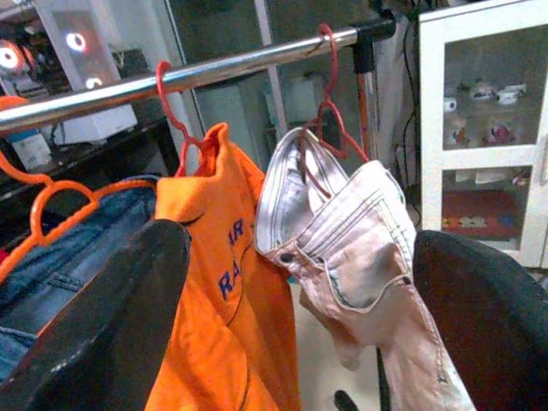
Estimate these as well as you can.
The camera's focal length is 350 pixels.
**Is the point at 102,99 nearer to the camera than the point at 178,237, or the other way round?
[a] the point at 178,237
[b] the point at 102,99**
a

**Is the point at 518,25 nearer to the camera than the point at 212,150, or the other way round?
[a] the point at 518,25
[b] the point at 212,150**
b

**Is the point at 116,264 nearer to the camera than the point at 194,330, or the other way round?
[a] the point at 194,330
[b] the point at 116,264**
b

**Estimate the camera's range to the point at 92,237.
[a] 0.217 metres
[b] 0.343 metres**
b

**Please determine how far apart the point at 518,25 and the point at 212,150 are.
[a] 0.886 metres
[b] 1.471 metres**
a

